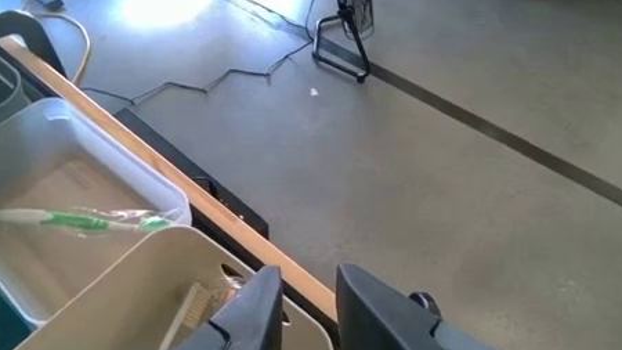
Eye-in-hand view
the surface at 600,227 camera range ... 1.48 meters
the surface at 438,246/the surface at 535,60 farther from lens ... the surface at 535,60
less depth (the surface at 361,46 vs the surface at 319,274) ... the surface at 319,274
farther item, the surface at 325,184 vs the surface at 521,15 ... the surface at 521,15
